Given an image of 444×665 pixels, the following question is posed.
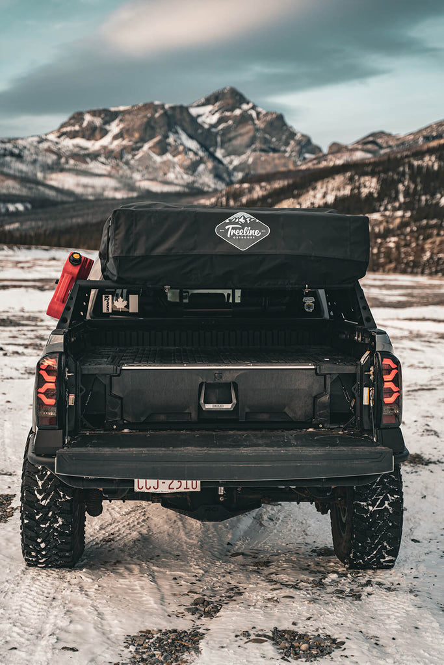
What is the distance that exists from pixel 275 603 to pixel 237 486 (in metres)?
0.77

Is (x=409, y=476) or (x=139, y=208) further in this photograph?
(x=409, y=476)

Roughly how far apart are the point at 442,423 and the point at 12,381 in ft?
22.8

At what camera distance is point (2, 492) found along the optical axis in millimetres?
5855

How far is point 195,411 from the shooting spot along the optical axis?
13.7ft

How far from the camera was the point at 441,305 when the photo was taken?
30016 mm

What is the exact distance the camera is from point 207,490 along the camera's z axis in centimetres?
408

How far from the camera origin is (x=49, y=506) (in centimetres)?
413

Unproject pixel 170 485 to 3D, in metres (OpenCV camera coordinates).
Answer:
(-0.30, 0.91, 3.75)

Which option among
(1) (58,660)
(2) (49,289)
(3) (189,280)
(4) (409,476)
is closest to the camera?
(1) (58,660)

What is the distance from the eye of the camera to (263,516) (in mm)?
5668

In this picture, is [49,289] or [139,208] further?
[49,289]

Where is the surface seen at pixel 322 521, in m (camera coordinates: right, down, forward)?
(0.88, 1.66, 5.54)

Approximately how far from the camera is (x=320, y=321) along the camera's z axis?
18.6 feet

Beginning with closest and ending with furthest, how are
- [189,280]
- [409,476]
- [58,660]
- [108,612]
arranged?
[58,660] < [108,612] < [189,280] < [409,476]

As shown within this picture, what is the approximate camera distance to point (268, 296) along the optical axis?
571 centimetres

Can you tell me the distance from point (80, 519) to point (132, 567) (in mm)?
503

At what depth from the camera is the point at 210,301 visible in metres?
5.73

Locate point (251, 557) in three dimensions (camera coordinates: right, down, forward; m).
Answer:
(0.22, 1.68, 4.73)

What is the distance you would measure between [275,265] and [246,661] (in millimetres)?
2484

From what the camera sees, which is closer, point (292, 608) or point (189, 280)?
point (292, 608)

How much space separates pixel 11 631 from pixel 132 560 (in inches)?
50.9

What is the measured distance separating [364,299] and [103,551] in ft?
8.93
